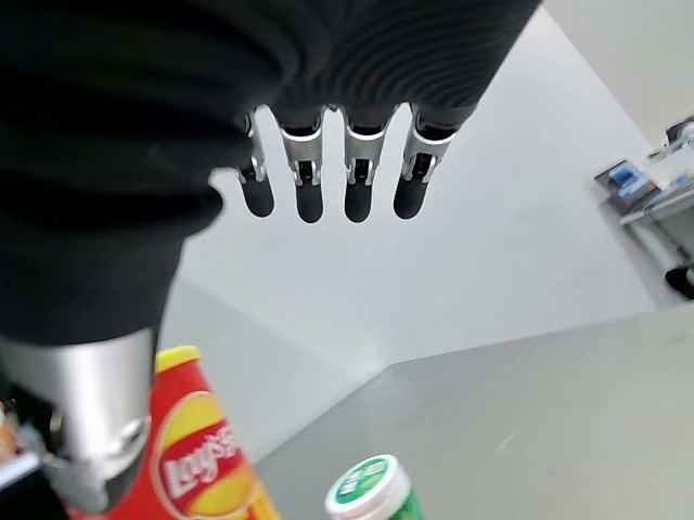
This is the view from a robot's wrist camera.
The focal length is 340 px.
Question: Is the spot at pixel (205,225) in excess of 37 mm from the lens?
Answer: yes

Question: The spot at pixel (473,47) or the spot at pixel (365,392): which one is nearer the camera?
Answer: the spot at pixel (473,47)

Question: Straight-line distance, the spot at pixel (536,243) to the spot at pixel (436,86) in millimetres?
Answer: 1005 mm

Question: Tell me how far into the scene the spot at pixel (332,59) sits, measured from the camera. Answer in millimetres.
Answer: 66 mm

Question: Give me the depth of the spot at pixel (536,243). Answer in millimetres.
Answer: 930 mm

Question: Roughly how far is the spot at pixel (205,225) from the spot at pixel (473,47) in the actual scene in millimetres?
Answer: 62 mm

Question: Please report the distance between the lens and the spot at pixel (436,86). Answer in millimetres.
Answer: 78 mm

